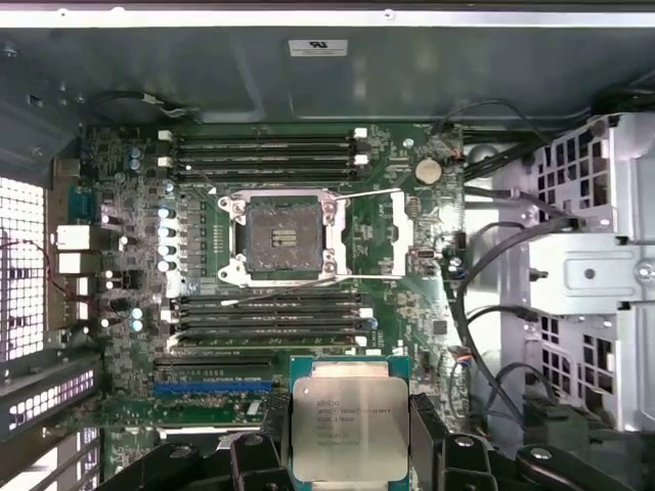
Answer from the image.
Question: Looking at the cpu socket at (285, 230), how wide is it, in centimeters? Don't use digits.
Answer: Nine centimetres.

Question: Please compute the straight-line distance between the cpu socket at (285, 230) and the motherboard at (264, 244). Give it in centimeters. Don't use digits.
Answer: Two centimetres.

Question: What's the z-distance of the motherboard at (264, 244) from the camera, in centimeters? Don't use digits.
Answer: Thirty-one centimetres.

